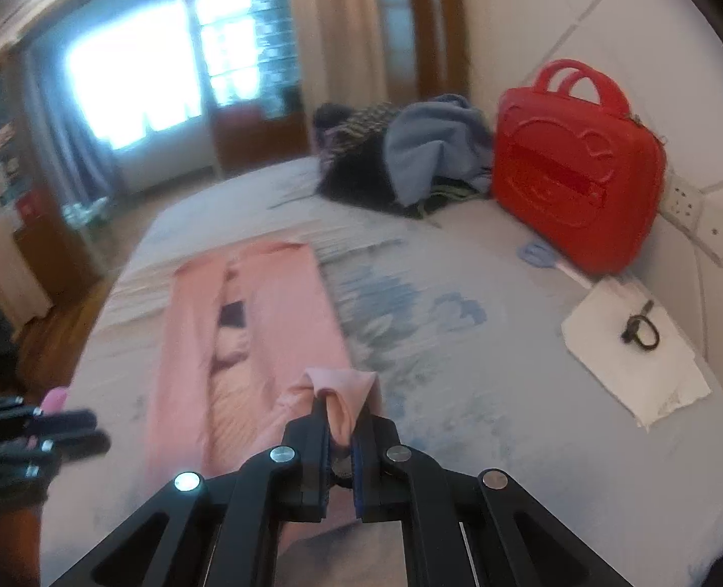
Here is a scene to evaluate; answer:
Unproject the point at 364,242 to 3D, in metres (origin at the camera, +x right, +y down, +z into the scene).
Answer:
(0.005, -0.079, 0.470)

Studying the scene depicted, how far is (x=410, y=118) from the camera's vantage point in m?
0.486

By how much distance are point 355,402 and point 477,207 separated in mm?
534

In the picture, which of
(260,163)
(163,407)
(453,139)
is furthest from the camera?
(260,163)

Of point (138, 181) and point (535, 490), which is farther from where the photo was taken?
point (138, 181)

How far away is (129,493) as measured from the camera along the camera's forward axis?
0.186m

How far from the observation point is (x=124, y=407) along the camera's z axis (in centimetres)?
26.0

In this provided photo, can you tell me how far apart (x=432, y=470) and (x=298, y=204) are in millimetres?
596

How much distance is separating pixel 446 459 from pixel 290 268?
304 millimetres

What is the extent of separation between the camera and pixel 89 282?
186.1 cm

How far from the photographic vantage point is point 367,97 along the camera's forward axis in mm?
1657

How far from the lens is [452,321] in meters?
0.334

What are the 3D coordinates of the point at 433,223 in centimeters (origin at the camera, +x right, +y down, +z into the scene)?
(12.1, -11.7, 50.2)

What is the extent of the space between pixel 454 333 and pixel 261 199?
1.715 feet

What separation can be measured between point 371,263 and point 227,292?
0.201 metres

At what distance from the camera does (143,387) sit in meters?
0.282

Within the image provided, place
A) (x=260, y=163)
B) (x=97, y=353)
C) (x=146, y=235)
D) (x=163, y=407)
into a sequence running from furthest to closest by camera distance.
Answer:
(x=260, y=163)
(x=146, y=235)
(x=97, y=353)
(x=163, y=407)

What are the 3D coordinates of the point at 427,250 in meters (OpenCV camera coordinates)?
(0.096, -0.064, 0.444)

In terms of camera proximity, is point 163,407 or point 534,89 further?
point 534,89

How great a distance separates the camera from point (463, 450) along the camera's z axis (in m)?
0.224

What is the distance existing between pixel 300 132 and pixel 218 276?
165.1 centimetres

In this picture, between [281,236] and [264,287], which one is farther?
[281,236]

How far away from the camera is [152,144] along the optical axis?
10.097 feet
